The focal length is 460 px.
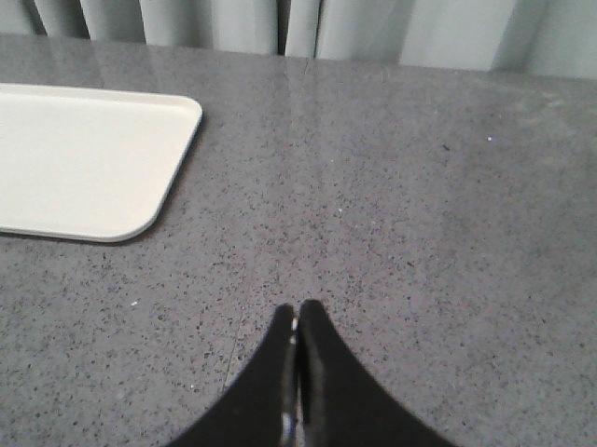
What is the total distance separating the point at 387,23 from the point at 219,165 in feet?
1.05

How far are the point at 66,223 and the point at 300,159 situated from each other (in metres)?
0.22

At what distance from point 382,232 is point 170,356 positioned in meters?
0.20

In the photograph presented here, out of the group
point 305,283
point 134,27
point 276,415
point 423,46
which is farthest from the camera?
point 134,27

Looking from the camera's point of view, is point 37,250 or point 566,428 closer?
point 566,428

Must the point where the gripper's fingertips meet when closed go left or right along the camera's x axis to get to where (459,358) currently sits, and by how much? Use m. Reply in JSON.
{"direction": "right", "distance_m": 0.106}

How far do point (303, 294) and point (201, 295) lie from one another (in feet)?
0.25

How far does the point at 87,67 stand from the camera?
1.937 ft

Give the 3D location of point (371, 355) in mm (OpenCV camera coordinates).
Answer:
(51, 95, 308)

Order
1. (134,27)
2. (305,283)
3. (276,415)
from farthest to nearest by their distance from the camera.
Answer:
1. (134,27)
2. (305,283)
3. (276,415)

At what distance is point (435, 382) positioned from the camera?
29.6cm

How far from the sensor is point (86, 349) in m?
0.31

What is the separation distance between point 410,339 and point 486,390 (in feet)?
0.18

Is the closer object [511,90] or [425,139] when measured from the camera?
[425,139]

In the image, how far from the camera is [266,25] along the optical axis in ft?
2.03

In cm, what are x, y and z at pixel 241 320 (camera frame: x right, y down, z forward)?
(-3.8, 7.6, 32.5)

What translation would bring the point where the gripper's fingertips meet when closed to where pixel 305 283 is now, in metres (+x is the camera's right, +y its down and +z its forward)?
(0.005, 0.022, 0.233)

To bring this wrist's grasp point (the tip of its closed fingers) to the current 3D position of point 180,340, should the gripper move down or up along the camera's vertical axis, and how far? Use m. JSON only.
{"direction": "down", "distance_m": 0.055}

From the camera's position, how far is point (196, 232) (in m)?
0.39

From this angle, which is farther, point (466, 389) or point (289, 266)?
point (289, 266)

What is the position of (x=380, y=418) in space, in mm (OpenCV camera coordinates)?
(12, 29, 66)

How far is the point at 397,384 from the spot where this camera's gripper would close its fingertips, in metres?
0.20

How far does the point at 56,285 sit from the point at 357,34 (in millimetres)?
471

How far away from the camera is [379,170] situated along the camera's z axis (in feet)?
1.48

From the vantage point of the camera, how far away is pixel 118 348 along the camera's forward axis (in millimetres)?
308

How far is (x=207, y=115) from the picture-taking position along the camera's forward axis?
51.5 cm

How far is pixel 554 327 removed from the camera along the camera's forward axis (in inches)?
12.91
